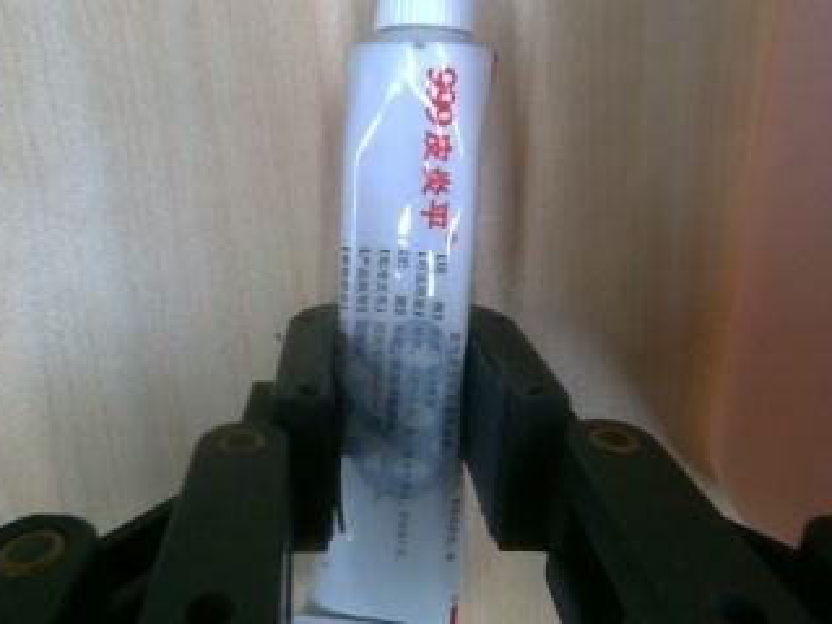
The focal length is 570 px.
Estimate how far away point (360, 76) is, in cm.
7.6
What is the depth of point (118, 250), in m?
0.113
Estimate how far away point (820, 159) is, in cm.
10.8
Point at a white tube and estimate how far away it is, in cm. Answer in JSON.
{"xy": [419, 71], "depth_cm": 7.3}
